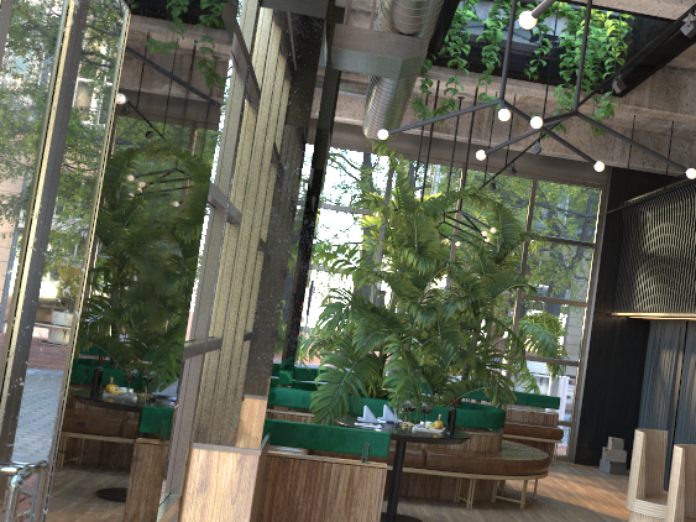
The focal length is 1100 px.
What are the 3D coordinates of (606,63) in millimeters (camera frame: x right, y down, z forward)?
(2143, -1656, 8967)

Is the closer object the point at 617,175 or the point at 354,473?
the point at 354,473

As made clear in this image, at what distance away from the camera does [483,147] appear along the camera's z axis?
577 inches

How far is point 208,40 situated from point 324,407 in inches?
319

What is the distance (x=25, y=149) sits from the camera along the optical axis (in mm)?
1448

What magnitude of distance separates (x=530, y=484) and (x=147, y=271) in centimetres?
1058

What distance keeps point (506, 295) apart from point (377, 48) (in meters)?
7.73

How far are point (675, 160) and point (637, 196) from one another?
2.77ft

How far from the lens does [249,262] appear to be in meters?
6.41

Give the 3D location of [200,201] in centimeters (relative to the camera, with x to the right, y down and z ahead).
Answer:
(-30, -13, 237)

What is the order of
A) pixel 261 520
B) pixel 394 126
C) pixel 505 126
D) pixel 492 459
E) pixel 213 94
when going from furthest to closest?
pixel 505 126, pixel 394 126, pixel 492 459, pixel 261 520, pixel 213 94

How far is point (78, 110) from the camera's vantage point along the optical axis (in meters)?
1.45

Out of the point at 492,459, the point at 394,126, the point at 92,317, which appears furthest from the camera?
the point at 394,126

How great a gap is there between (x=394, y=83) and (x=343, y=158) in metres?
5.70

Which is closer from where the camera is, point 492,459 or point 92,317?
point 92,317

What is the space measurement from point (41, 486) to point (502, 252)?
9735 mm

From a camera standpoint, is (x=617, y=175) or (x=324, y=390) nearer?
(x=324, y=390)

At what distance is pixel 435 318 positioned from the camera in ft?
33.7

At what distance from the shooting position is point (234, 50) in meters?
6.00

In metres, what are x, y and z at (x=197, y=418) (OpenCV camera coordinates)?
(-0.82, 0.88, 6.37)

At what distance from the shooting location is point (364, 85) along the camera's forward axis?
12832 mm

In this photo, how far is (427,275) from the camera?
426 inches

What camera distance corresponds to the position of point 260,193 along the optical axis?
21.1 feet
